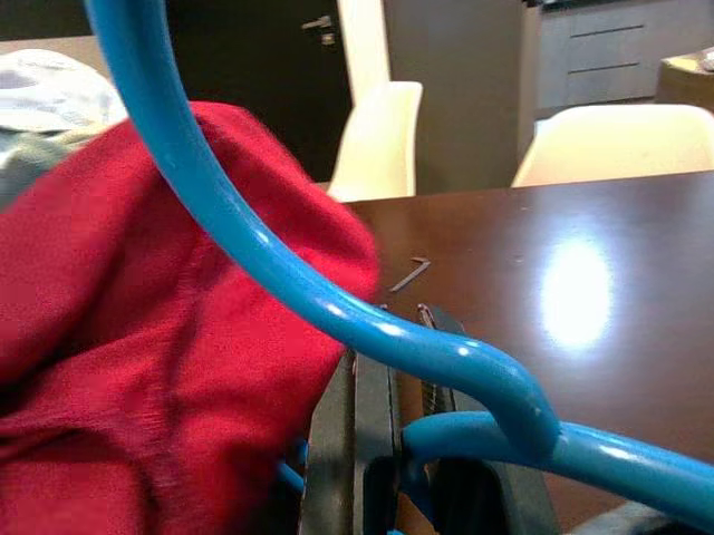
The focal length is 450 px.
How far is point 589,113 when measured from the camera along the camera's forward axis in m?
0.678

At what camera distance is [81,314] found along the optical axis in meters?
0.096

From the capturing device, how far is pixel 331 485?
62mm

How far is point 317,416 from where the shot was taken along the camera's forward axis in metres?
0.073

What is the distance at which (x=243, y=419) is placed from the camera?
0.304 feet

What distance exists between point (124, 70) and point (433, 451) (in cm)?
6.9

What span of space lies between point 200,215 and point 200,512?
0.060 metres

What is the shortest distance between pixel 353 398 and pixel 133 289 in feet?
0.197

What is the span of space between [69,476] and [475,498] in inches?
3.03

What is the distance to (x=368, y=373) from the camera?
80 millimetres

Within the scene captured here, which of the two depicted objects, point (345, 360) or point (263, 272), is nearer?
point (263, 272)

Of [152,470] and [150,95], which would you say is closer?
[150,95]

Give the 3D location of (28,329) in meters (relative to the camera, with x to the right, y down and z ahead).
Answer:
(-0.065, 0.014, 0.090)

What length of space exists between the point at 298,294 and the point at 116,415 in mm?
53

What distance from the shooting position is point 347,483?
6.3cm

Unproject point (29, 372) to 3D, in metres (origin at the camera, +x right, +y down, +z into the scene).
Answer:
(-0.065, 0.022, 0.091)

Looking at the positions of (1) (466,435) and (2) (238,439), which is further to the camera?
(2) (238,439)

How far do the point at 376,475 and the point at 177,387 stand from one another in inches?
1.95

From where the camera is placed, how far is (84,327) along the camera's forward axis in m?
0.097

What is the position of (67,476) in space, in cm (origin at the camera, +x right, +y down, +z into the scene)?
(-5.6, 4.2, 8.8)

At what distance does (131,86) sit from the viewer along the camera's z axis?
0.061 m
